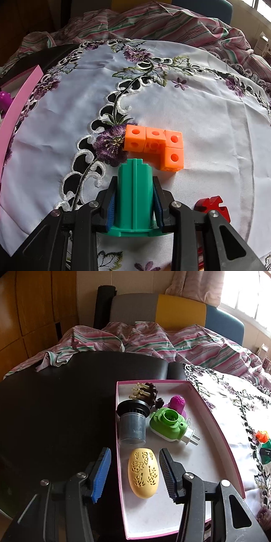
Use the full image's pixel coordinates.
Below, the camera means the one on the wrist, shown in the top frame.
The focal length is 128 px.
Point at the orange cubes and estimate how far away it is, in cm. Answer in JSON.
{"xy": [155, 146], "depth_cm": 12.7}
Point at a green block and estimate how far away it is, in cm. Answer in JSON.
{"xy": [134, 193], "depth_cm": 8.8}
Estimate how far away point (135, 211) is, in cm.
8.3
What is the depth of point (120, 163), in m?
0.134
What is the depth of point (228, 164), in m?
0.136
